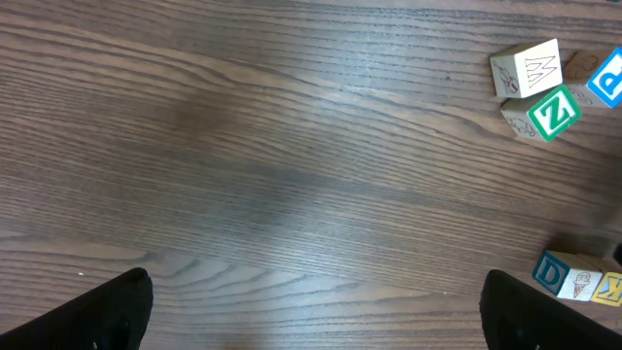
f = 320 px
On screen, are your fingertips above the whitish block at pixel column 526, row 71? No.
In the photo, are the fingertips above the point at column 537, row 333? Yes.
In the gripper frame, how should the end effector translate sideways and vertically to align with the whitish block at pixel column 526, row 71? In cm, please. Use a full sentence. To center the whitish block at pixel column 526, row 71 on the tool axis, the gripper moves 14.3 centimeters to the right and 4.3 centimeters up.
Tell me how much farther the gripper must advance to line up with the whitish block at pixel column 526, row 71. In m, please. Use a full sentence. Moving straight along its axis, the tool tip reaches the level of the whitish block at pixel column 526, row 71 after 0.147 meters.
